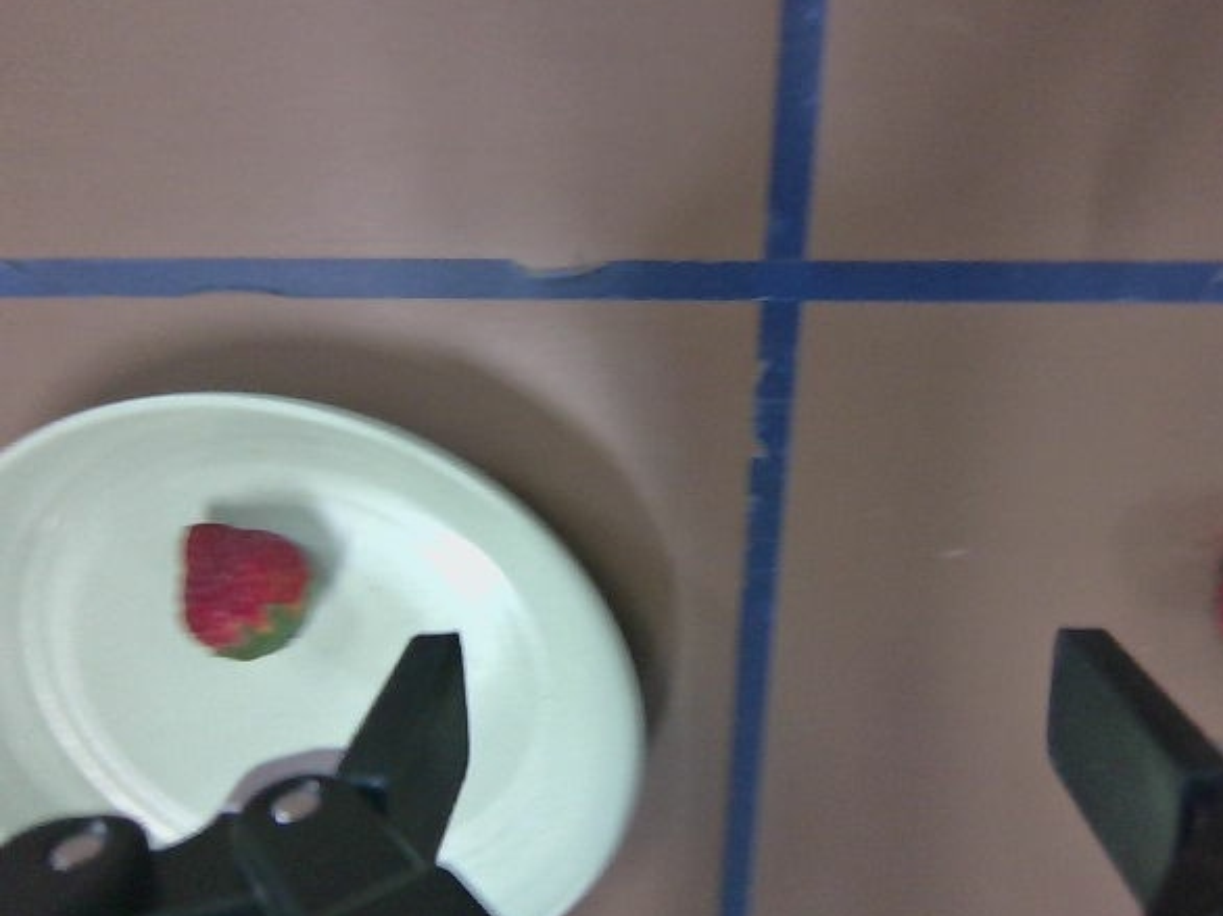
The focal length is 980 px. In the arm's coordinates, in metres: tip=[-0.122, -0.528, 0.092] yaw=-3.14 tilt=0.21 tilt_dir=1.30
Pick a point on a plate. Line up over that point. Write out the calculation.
Plate: pixel (122, 716)
Going straight down, the gripper lands at: (758, 432)
Offset right in the image ≈ -0.185 m
Offset up in the image ≈ -0.091 m
Image right, in the arm's axes = (cos(yaw), sin(yaw)) = (cos(-3.14), sin(-3.14)) = (-1.000, -0.002)
Image up, in the arm's axes = (-sin(yaw), cos(yaw)) = (0.002, -1.000)
Move = offset right * image right + offset up * image up = -0.185 * (-1.000, -0.002) + (-0.091) * (0.002, -1.000) = (0.185, 0.091) m
Goal = tip + move = (-0.122, -0.528) + (0.185, 0.091) = (0.063, -0.437) m
Length of the move = sqrt(0.185^2 + 0.091^2) = 0.206 m
Lined up to begin with (within 0.02 m)? 0.206 >= 0.02, so no
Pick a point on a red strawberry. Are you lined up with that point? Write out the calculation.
Red strawberry: pixel (247, 576)
Going straight down, the gripper lands at: (758, 432)
Offset right in the image ≈ -0.126 m
Offset up in the image ≈ -0.030 m
Image right, in the arm's axes = (cos(yaw), sin(yaw)) = (cos(-3.14), sin(-3.14)) = (-1.000, -0.002)
Image up, in the arm's axes = (-sin(yaw), cos(yaw)) = (0.002, -1.000)
Move = offset right * image right + offset up * image up = -0.126 * (-1.000, -0.002) + (-0.030) * (0.002, -1.000) = (0.126, 0.030) m
Goal = tip + move = (-0.122, -0.528) + (0.126, 0.030) = (0.004, -0.498) m
Length of the move = sqrt(0.126^2 + 0.030^2) = 0.130 m
Lined up (within 0.02 m)? 0.130 >= 0.02, so no
